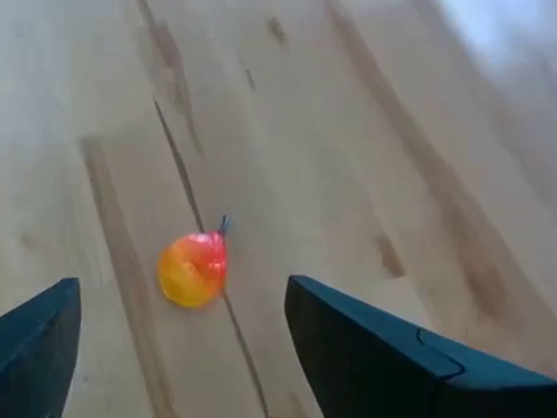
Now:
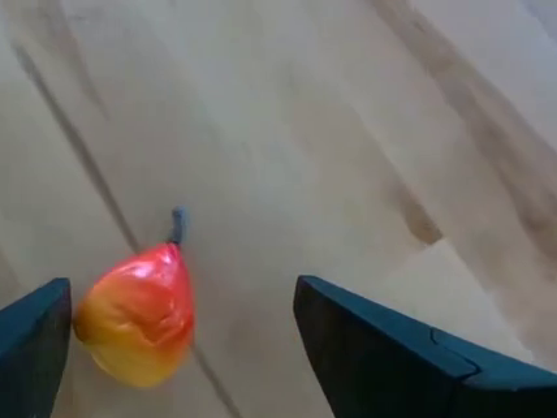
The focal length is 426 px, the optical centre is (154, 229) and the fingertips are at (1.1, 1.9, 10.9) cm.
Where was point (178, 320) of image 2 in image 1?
[217, 269]
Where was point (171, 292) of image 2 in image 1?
[216, 253]
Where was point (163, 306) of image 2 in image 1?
[210, 258]
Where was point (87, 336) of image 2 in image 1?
[164, 272]
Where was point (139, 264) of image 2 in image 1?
[201, 235]
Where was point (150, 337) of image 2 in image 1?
[200, 273]
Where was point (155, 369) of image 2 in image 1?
[198, 294]
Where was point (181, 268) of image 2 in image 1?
[223, 245]
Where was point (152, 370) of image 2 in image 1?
[196, 295]
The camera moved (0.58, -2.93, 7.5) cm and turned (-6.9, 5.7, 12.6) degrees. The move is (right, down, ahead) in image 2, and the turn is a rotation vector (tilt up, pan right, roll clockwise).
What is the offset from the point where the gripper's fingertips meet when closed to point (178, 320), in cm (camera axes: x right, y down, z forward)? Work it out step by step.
Match in image 1: (217, 269)
Lens distortion: small
Without the rotation = (217, 269) rotated by (6.9, -5.7, -12.6) degrees = (176, 208)
Shift in y = 208 - 320 = -112 px
Pixels from centre = 208 - 229 = -21 px
Depth = (focal length * move down - pixels from centre * move ahead) / shift = (426 * (-2.93) - (-21) * 7.5) / (-112) = (-1248.18 - (-157.5)) / (-112) = -1090.68 / (-112) = 9.7 cm
Right of the camera = (x - centre x) * depth / focal length = (178 - 154) * 9.7 / 426 = 0.5 cm
Down from the camera = (y - centre y) * depth / focal length = (320 - 229) * 9.7 / 426 = 2.1 cm
From the fingertips = (right, down, depth) - fingertips = (0.5, 2.1, 9.7) - (1.1, 1.9, 10.9) = (-0.6, 0.2, -1.2) cm
Between the fingers? yes
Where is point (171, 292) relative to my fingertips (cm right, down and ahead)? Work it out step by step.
Match in image 1: (216, 253)
Lens distortion: small
Without the rotation = (216, 253) rotated by (6.9, -5.7, -12.6) degrees = (172, 193)
Shift in y = 193 - 292 = -99 px
Pixels from centre = 193 - 229 = -36 px
Depth = (focal length * move down - pixels from centre * move ahead) / shift = (426 * (-2.93) - (-36) * 7.5) / (-99) = (-1248.18 - (-270)) / (-99) = -978.18 / (-99) = 9.9 cm
Right of the camera = (x - centre x) * depth / focal length = (171 - 154) * 9.9 / 426 = 0.4 cm
Down from the camera = (y - centre y) * depth / focal length = (292 - 229) * 9.9 / 426 = 1.5 cm
From the fingertips = (right, down, depth) - fingertips = (0.4, 1.5, 9.9) - (1.1, 1.9, 10.9) = (-0.7, -0.4, -1.0) cm
Between the fingers? yes
